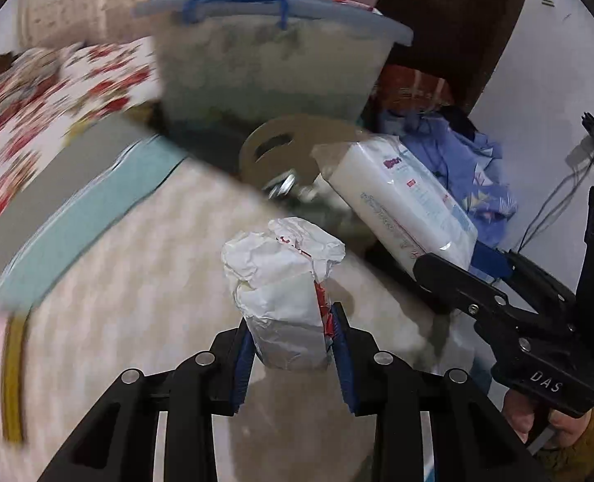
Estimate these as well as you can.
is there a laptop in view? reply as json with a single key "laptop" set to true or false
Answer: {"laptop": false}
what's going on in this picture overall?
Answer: two black grippers are working over a pale cloth-covered surface, one holding a crumpled white wrapper and the other a white plastic-wrapped pack. behind them there's a beige basket, a clear storage bin and some bunched-up blue fabric. a red and white floral cloth is off to the left.
Compute the depth of pixel (282, 324) in camera coordinates. In inches, please. Answer in JSON.
Answer: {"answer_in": 3.6}
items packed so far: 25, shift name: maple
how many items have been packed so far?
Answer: 25 items
Quick check: how far is the point at (136, 304) from pixel (162, 364)? In inches, please. Answer in JSON.
Answer: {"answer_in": 1.9}
Does the camera see pixel (422, 296) from a shorter distance than the point at (136, 304)? Answer in JSON.
Answer: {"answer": false}
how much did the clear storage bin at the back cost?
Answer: can't tell from the photo
